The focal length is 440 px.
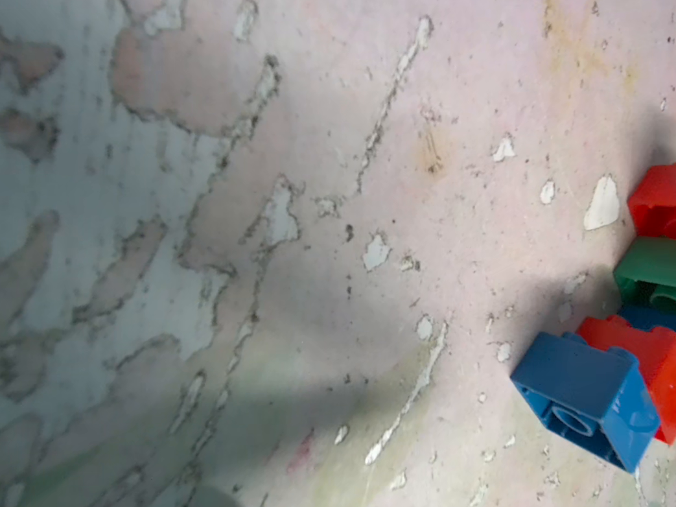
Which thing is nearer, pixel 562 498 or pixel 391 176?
pixel 391 176

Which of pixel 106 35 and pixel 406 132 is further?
pixel 406 132

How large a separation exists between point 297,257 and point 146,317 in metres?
0.029

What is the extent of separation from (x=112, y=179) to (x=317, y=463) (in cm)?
7.1

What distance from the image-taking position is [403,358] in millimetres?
110

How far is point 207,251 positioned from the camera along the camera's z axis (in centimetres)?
8.6

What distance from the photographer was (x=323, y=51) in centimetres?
9.1

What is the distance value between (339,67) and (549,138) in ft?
0.227

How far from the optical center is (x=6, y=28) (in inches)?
2.77

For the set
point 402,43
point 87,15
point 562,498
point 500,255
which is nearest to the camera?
point 87,15

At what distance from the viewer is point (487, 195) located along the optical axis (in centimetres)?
11.6

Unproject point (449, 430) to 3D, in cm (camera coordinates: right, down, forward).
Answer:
(3.3, 4.9, 12.2)

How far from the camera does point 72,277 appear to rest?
0.078m

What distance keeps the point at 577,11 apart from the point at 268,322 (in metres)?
0.119

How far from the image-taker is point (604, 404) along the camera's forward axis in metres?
0.109

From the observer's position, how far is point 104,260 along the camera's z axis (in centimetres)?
7.9

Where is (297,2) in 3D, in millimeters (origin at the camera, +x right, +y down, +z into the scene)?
(-7, -44, 87)

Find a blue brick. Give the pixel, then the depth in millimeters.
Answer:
(581, 395), 114 millimeters
